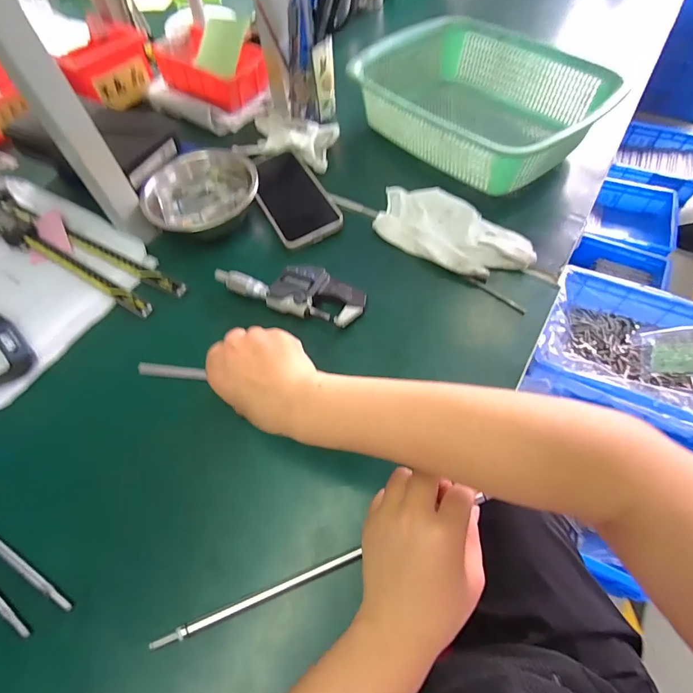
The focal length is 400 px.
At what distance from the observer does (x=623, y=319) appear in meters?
0.946

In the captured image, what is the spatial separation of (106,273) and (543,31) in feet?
4.495

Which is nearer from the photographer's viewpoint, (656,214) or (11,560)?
(11,560)

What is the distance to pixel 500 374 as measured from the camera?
14.21 inches

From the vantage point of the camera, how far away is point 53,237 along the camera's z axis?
47.7 cm

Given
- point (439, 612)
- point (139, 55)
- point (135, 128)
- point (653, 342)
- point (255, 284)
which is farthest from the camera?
point (653, 342)

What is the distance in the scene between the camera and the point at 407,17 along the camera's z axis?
2.823 feet

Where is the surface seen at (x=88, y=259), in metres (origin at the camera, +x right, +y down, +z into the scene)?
(-0.295, -0.100, 0.462)

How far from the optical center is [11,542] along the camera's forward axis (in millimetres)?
313

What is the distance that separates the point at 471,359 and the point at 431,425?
159 millimetres

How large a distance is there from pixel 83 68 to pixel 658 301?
1123 mm

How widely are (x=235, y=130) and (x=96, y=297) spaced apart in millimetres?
320

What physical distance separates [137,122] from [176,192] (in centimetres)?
15.2

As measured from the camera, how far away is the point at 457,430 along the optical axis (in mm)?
225

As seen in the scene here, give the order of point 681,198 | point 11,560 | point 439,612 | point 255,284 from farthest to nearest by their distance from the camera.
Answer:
point 681,198 > point 255,284 > point 11,560 > point 439,612

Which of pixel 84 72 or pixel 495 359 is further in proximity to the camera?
pixel 84 72

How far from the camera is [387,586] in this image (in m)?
0.246

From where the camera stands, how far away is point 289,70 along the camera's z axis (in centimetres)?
54.4

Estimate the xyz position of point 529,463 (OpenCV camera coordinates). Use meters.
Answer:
(0.093, 0.060, 0.204)

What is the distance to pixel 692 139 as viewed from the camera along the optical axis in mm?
1344

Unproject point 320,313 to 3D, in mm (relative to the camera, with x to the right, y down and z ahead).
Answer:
(-26, -32, 395)

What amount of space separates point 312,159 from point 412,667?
50.3cm

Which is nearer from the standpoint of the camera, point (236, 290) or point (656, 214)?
point (236, 290)
